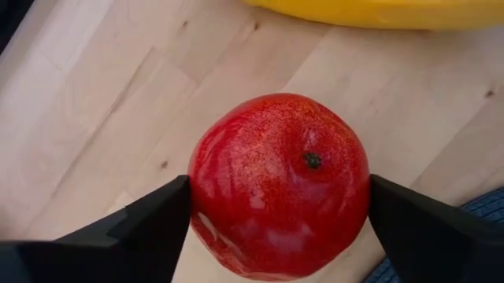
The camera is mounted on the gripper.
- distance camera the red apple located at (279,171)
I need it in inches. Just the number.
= 3.4
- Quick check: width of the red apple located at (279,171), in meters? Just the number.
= 0.072
